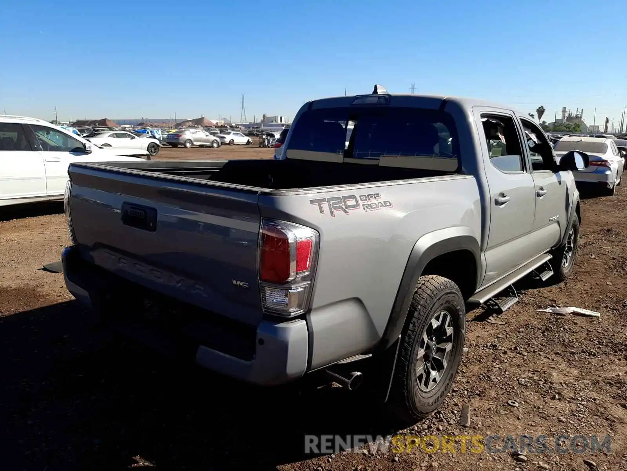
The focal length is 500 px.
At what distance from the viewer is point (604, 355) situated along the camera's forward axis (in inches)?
163

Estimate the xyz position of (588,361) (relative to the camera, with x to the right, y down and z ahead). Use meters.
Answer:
(2.21, 1.01, 4.01)

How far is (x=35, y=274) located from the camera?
586cm

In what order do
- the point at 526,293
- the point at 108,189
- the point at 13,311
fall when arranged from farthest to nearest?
the point at 526,293 > the point at 13,311 > the point at 108,189

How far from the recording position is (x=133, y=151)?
12.5 meters

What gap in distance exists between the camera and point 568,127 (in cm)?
7969

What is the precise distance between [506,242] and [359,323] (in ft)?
6.76

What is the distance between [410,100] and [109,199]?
2.34 m

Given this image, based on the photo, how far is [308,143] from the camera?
4.57 meters

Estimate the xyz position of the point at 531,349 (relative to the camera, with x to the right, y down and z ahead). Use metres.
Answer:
(1.84, 0.96, 4.20)

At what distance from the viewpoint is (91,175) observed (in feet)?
10.4

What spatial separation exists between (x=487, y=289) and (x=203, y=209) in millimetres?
2543

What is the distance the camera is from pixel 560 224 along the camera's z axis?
5.30m

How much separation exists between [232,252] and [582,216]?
1055 centimetres

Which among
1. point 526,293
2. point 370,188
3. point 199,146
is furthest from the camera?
point 199,146

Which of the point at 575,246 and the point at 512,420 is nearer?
the point at 512,420

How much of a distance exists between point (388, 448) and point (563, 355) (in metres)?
2.03

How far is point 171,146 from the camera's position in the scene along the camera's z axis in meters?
42.9

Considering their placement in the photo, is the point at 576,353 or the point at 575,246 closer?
the point at 576,353

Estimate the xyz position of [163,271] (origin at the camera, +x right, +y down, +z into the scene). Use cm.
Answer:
(-82, 20, 275)

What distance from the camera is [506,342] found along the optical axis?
14.3 feet

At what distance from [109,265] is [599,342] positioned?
4045 millimetres

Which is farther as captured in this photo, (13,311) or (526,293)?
(526,293)
